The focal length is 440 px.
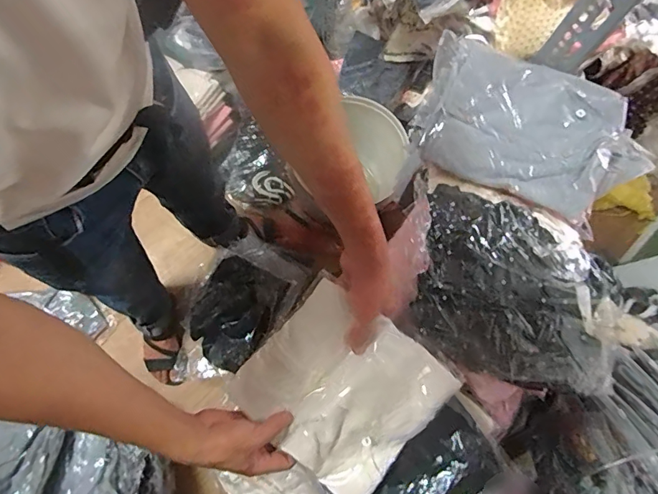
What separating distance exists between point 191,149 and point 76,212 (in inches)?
15.09

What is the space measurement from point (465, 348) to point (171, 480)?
878 millimetres

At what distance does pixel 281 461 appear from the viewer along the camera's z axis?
0.565 metres

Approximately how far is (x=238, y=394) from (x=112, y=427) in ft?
0.555

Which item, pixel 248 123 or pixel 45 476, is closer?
pixel 45 476

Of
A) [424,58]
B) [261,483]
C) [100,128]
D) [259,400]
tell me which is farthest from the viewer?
[424,58]

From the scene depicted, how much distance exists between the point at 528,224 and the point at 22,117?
58.4 cm

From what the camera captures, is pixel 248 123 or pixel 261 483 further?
pixel 248 123

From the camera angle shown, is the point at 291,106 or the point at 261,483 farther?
the point at 261,483

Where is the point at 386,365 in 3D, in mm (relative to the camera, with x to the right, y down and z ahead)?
(73, 152, 592)

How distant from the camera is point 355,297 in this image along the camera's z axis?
536 millimetres

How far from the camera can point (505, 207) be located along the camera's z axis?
615mm

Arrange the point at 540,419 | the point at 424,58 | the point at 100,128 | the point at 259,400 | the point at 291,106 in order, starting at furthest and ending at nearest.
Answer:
the point at 424,58 → the point at 540,419 → the point at 259,400 → the point at 291,106 → the point at 100,128

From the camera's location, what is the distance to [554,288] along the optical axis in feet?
1.975

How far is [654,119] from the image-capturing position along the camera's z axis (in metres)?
1.397

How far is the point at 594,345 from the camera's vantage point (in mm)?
600

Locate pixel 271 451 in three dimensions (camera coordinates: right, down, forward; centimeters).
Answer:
(-7.2, 25.1, 56.4)

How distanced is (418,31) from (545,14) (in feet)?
1.888

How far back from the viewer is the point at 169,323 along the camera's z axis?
1252mm

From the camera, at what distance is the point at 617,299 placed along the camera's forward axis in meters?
0.847

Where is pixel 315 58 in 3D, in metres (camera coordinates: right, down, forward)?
(-0.012, -0.164, 0.374)

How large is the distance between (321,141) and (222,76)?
0.946 meters

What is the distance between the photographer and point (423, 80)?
1231 millimetres
